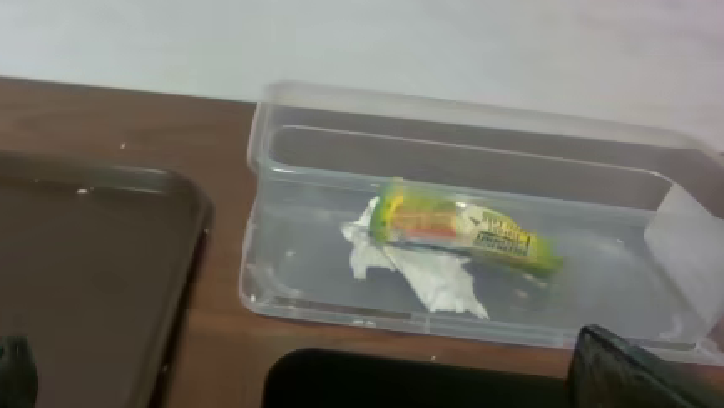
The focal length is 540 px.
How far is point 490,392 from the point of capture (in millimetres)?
279

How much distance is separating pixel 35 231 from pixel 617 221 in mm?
389

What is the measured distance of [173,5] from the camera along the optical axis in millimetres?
527

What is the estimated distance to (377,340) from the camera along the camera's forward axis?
336 millimetres

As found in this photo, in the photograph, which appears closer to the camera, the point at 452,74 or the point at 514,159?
the point at 514,159

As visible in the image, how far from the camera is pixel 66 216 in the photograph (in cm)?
37.4

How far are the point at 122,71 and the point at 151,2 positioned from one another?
0.09 metres

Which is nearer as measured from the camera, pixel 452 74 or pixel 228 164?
pixel 228 164

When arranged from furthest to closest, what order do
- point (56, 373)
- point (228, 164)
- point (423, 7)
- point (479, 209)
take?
point (423, 7) → point (228, 164) → point (479, 209) → point (56, 373)

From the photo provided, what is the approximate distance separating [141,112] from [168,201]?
17.1cm

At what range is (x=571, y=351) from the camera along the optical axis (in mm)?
360

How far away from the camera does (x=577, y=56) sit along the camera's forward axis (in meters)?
0.59

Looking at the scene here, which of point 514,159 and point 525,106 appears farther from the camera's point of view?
point 525,106

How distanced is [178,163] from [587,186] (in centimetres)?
33.1

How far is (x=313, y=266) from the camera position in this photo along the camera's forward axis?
0.38 metres

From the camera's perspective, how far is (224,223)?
1.327ft

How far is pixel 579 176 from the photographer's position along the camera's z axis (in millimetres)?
422

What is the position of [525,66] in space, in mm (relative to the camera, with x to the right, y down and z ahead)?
(170, -146, 591)

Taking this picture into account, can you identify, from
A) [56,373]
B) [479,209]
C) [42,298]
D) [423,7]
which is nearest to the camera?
[56,373]

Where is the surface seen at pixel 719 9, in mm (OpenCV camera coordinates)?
(350, -193, 574)

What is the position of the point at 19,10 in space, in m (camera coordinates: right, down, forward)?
(-0.357, -0.202, 0.515)

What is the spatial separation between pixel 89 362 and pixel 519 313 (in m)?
0.27

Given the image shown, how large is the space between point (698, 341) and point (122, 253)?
1.257 ft
